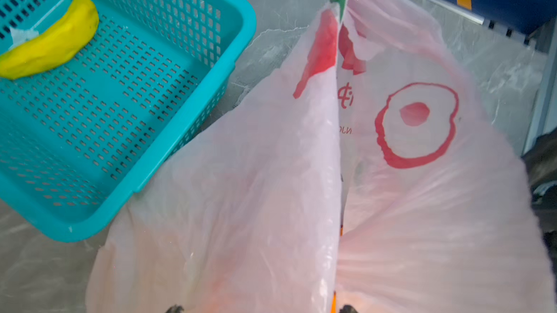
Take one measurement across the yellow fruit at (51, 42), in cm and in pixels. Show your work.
Real size ≈ 14.3 cm
Edge pixels: (11, 79), (94, 4)
Apparent size = √((94 − 11)² + (79 − 4)²) = 112 px
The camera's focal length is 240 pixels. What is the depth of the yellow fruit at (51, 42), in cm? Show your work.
Depth = focal length × real size ÷ apparent size = 240 × 14.3 ÷ 112 = 30.6 cm
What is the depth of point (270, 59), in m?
0.348
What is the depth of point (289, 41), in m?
0.357
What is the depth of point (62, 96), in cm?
32.0
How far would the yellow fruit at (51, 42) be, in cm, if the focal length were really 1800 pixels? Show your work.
Depth = focal length × real size ÷ apparent size = 1800 × 14.3 ÷ 112 = 229.8 cm
